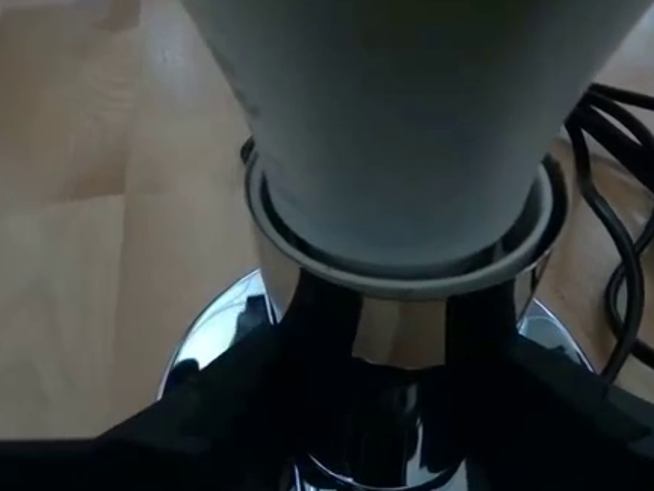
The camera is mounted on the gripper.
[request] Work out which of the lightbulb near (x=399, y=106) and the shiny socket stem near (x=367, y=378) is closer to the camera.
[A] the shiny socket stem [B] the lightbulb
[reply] [B] the lightbulb
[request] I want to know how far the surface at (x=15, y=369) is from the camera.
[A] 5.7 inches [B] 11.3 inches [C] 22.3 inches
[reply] [A] 5.7 inches
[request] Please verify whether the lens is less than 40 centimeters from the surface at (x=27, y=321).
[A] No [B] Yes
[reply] [B] Yes
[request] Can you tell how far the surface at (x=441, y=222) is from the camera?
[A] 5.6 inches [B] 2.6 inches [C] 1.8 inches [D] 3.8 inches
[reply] [B] 2.6 inches
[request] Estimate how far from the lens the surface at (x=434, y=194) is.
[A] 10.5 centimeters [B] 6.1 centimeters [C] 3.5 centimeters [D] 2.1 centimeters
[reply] [B] 6.1 centimeters
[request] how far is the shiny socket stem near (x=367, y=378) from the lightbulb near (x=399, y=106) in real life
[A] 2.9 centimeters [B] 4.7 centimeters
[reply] [B] 4.7 centimeters
